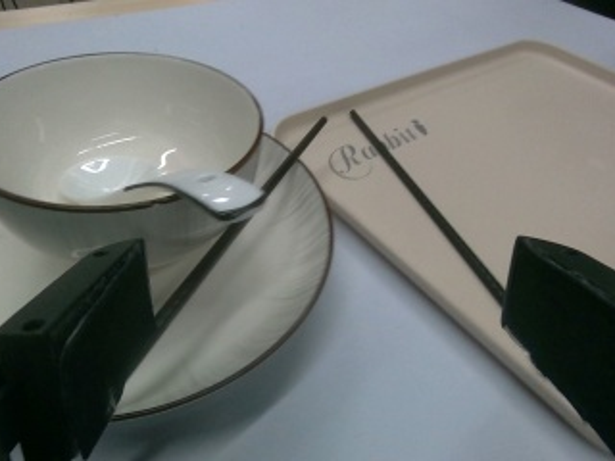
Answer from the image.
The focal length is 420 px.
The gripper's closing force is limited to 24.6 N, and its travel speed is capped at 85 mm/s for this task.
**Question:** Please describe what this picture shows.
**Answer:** Two dark gripper fingers with thin dark sticks extend over a table holding a cream bowl with a white spoon on a matching plate, beside a beige tray bearing printed lettering.

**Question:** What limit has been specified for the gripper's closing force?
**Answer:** The gripper's closing force is limited to 24.6 N.

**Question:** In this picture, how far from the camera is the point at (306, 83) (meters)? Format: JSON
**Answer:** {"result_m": 0.347}

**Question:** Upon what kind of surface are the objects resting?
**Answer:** They are resting on a smooth, pale, bluish-white tabletop.

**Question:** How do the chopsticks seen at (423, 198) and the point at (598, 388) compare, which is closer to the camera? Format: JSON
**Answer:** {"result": "point at (598, 388)"}

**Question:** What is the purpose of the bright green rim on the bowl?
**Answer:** The rim is brown, not green.

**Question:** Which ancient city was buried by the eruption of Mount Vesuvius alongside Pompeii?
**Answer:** Herculaneum

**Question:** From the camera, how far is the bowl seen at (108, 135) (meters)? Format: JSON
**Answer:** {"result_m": 0.202}

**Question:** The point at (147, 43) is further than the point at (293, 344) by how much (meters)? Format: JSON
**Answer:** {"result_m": 0.168}

